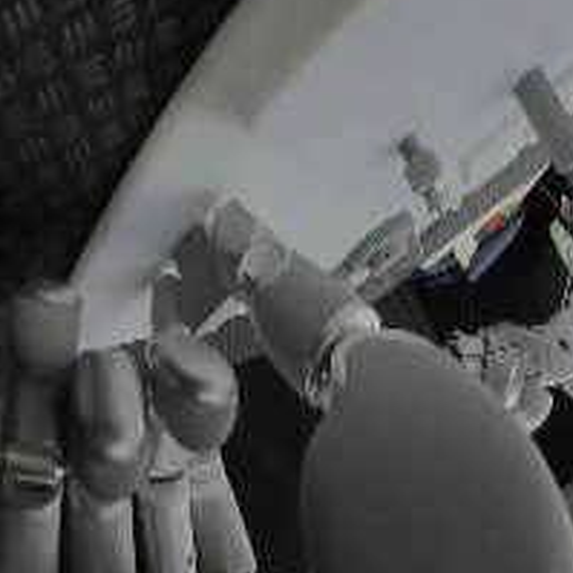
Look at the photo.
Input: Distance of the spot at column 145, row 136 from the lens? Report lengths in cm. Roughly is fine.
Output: 9
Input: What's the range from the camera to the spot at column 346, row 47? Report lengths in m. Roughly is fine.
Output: 0.08
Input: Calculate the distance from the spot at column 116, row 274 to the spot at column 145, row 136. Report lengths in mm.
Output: 43
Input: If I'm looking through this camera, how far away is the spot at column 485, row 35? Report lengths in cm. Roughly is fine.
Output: 10
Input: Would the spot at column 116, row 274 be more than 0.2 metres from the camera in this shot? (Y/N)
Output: N
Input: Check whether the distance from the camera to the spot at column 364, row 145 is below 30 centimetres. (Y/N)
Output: Y
